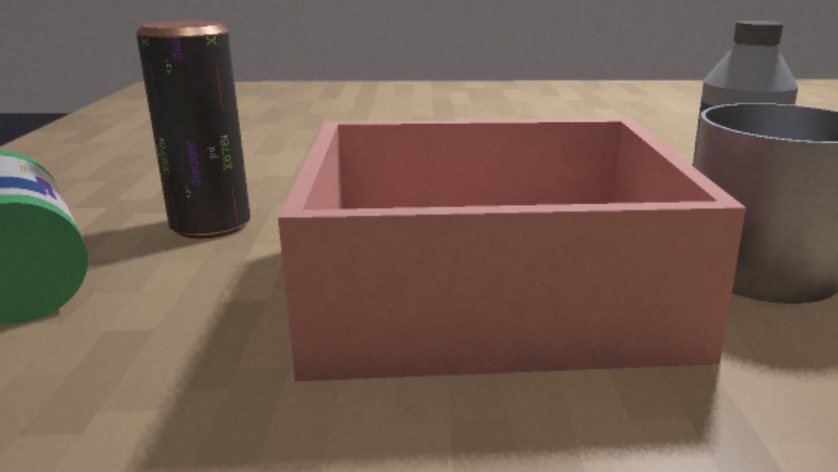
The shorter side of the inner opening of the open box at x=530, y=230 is 15.2 cm.
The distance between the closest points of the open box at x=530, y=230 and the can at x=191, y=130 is 6.3 cm.
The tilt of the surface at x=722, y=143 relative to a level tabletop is 90 deg.
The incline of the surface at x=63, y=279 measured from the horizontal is 90 deg.
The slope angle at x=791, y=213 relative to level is 88 deg.
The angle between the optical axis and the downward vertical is 68 deg.
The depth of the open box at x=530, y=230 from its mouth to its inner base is 6.9 cm.
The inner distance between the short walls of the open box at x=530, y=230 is 17.8 cm.
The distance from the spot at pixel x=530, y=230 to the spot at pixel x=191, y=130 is 25.0 cm.
